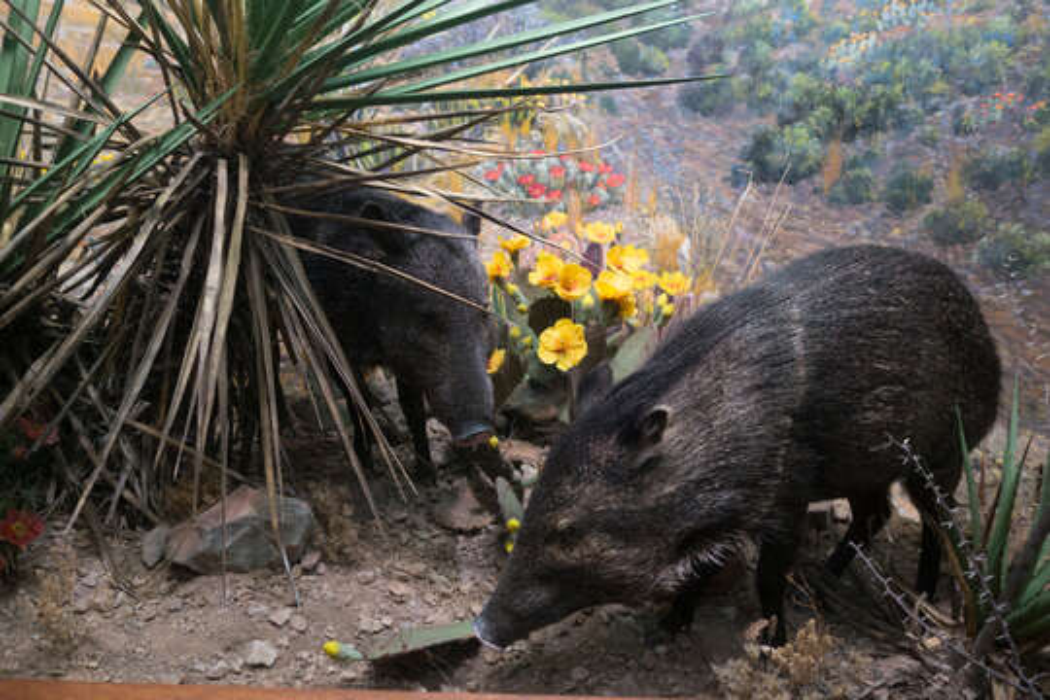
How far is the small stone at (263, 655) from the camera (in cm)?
187.7
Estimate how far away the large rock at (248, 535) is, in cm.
215.8
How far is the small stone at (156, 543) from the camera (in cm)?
215.6
